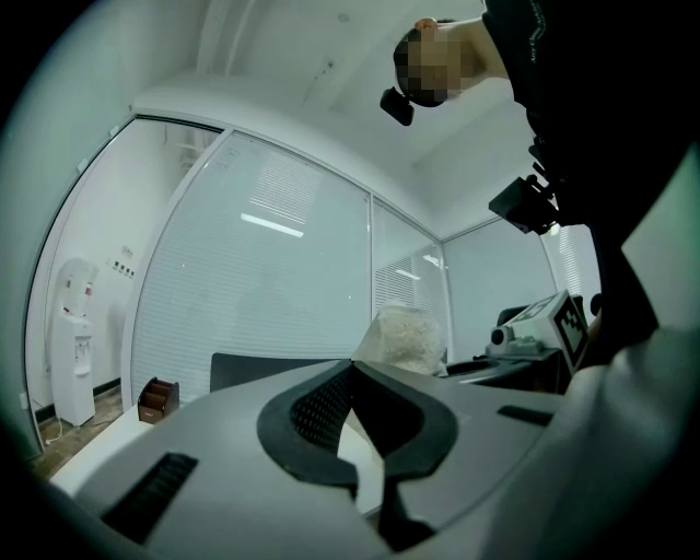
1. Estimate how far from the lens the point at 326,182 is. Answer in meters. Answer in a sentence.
It's 1.13m away.
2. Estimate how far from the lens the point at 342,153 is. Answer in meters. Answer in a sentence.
It's 1.31m away.
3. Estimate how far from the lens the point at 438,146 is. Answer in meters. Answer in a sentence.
It's 1.92m away.
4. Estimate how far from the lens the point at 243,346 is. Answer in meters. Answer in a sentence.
It's 0.64m away.
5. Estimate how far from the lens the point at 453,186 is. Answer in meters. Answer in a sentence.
It's 1.74m away.
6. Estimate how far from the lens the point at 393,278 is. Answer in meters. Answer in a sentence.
It's 1.25m away.
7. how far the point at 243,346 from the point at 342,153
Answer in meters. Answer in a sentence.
I'd say 1.67m.
